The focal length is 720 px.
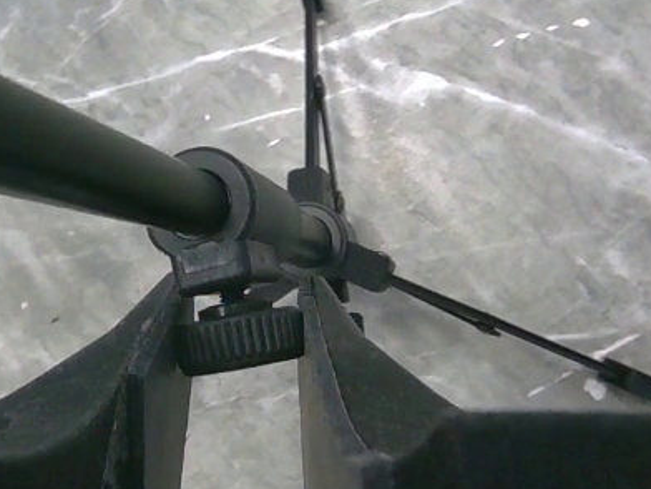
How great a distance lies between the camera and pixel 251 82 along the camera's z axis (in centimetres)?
28.0

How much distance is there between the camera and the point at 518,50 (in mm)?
264

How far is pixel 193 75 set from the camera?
0.933ft

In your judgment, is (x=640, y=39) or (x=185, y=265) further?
(x=640, y=39)

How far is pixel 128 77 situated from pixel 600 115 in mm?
182

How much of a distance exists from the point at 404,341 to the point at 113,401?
0.189 meters

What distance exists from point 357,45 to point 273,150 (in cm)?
5.2

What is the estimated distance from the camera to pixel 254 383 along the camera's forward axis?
0.271m

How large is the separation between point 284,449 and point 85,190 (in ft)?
0.674

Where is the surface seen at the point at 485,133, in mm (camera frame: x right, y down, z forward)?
(57, -40, 264)

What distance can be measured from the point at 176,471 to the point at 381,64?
18.8 cm

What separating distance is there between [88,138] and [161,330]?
41 millimetres

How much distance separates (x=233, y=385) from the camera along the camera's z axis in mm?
272

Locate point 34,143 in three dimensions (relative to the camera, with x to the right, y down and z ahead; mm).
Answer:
(-28, -10, 67)

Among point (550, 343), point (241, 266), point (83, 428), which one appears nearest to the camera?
point (83, 428)

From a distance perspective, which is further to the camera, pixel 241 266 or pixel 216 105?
pixel 216 105

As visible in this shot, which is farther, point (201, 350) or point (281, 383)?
point (281, 383)

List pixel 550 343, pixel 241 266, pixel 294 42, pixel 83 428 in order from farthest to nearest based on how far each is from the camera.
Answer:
pixel 294 42 > pixel 550 343 > pixel 241 266 > pixel 83 428

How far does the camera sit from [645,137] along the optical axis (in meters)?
0.255

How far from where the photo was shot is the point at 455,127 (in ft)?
0.871

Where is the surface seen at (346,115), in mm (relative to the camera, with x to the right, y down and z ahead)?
(7, -49, 273)

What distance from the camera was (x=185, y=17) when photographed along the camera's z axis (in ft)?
0.941

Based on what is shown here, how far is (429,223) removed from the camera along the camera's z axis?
26.5 centimetres
